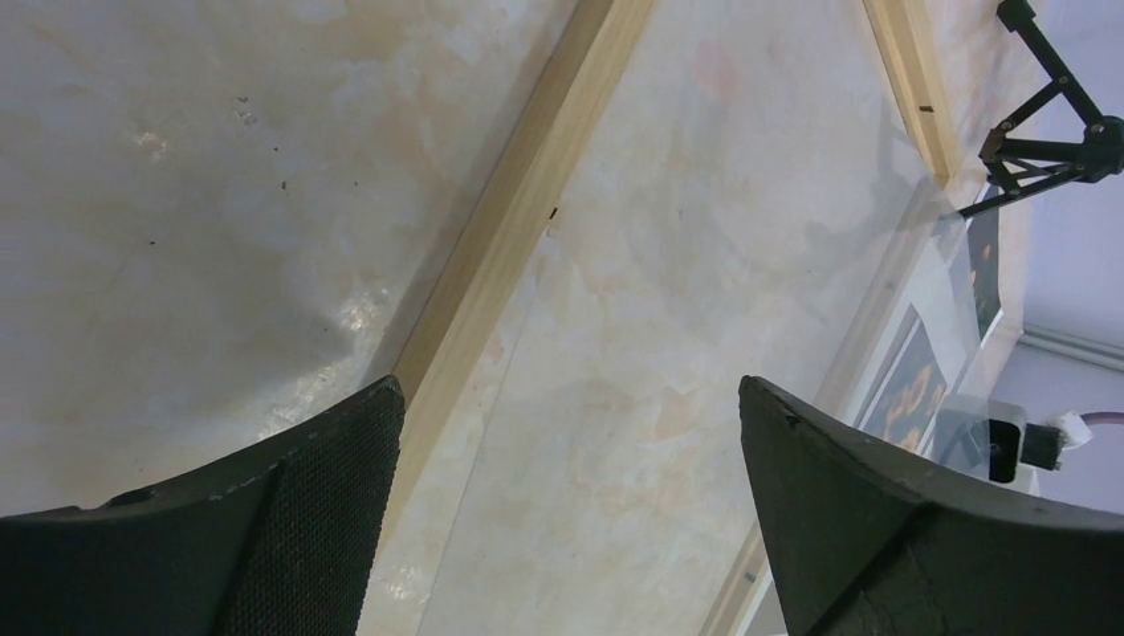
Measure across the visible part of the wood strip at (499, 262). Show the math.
Physical span ~ 2.3 cm
Endpoints: (457, 242), (522, 274)
Span in pixels = sqrt((522 - 457)**2 + (274 - 242)**2) = 72 px
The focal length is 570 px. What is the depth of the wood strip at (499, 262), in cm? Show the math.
Depth = focal length * physical span / span in pixels = 570 * 2.3 / 72 = 18.2 cm
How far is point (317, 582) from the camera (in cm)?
9.7
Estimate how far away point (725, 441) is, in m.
0.328
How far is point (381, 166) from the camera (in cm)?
14.8
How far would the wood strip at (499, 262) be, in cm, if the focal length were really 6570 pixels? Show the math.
Depth = focal length * physical span / span in pixels = 6570 * 2.3 / 72 = 209.9 cm
